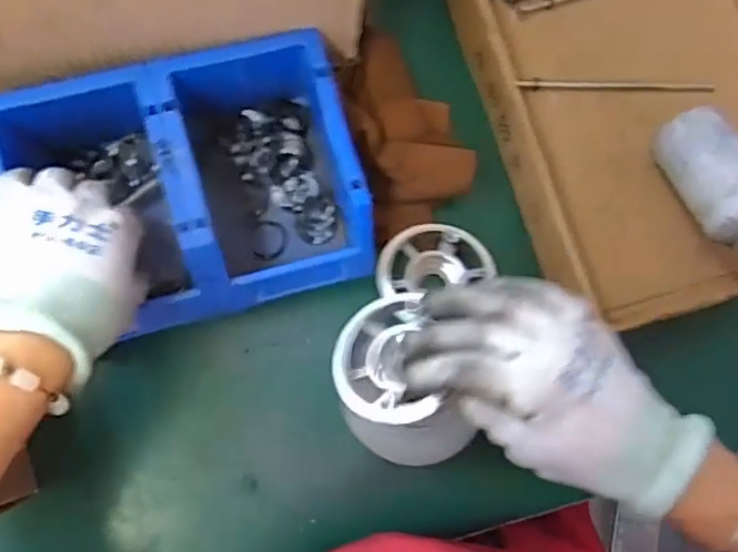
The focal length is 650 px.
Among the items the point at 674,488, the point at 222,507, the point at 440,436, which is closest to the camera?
the point at 674,488

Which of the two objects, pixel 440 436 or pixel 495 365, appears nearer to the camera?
pixel 495 365

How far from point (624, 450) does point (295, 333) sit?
0.788 ft

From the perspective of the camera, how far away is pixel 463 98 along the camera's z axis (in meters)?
0.547

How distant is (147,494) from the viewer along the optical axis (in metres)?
0.435

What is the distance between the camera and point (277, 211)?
0.469 meters

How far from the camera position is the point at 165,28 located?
38.9cm

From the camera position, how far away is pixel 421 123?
0.481 metres

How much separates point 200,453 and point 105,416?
6.8 centimetres

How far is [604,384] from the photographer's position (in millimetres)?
301

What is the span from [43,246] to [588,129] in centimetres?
39.4

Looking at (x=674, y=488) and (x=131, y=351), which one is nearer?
(x=674, y=488)

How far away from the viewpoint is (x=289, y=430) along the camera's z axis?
0.454 meters

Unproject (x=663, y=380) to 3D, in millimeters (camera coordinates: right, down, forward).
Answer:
(307, 112, 661)

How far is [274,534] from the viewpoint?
1.445 ft

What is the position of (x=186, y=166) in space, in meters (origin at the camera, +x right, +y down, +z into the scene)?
(-0.110, -0.064, 0.402)

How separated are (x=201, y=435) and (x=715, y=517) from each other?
32.2 cm

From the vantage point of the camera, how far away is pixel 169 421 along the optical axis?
0.445 meters

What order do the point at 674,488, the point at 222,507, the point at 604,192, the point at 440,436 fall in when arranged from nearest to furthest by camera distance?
1. the point at 674,488
2. the point at 440,436
3. the point at 222,507
4. the point at 604,192

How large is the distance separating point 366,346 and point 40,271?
0.180 meters

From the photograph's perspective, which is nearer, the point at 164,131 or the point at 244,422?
the point at 164,131

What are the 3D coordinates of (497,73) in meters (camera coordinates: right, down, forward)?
(0.089, -0.136, 0.461)

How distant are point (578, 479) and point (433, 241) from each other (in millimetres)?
205
